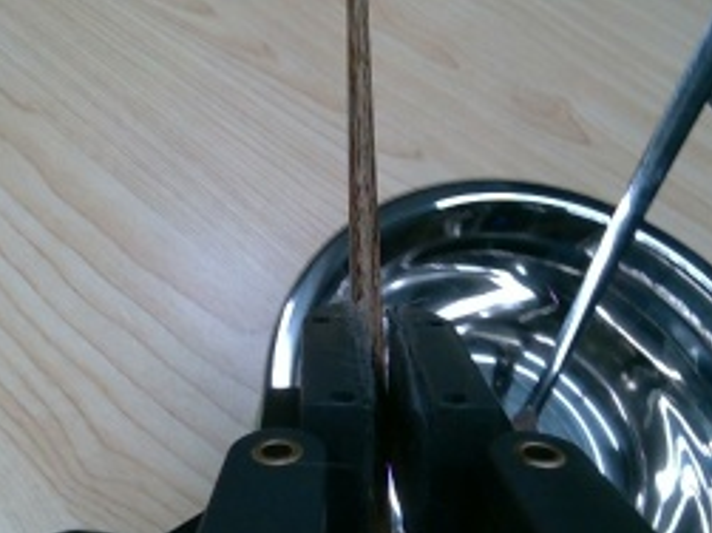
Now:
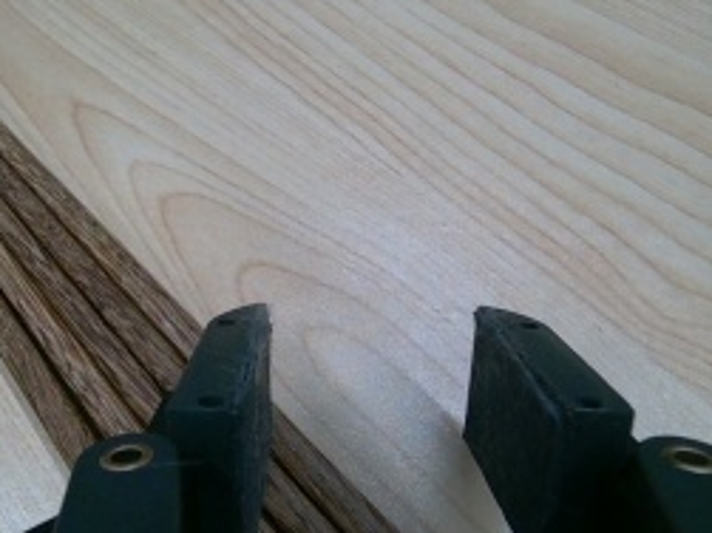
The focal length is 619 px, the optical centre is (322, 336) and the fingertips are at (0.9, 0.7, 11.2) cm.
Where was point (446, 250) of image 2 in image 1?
out of view
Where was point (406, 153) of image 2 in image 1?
out of view
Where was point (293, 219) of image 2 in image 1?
out of view
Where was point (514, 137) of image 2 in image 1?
[24, 315]
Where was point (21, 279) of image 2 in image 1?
out of view
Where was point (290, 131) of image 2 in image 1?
out of view
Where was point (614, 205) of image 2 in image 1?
[82, 377]
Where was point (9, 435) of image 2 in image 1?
out of view
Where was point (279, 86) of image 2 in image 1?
out of view
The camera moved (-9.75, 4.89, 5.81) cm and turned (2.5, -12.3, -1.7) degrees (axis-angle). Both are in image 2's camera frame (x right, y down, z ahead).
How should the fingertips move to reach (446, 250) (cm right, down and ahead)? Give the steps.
Same point in image 1: out of view, so can't triangulate
Depth by eye ≈ 13.5 cm
Right of the camera = (x − centre x) × depth / focal length = (446 − 322) × 13.5 / 619 = 2.7 cm
Down from the camera = (y − centre y) × depth / focal length = (250 − 336) × 13.5 / 619 = -1.9 cm
From the fingertips = (right, down, depth) − fingertips = (2.7, -1.9, 13.5) − (0.9, 0.7, 11.2) = (1.8, -2.6, 2.3) cm
Between the fingers? no
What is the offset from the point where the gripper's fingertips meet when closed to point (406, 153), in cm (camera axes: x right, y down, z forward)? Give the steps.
Same point in image 1: out of view, so can't triangulate
Depth by eye ≈ 15.1 cm
Right of the camera = (x − centre x) × depth / focal length = (406 − 322) × 15.1 / 619 = 2.0 cm
Down from the camera = (y − centre y) × depth / focal length = (153 − 336) × 15.1 / 619 = -4.5 cm
From the fingertips = (right, down, depth) − fingertips = (2.0, -4.5, 15.1) − (0.9, 0.7, 11.2) = (1.1, -5.2, 3.9) cm
Between the fingers? no
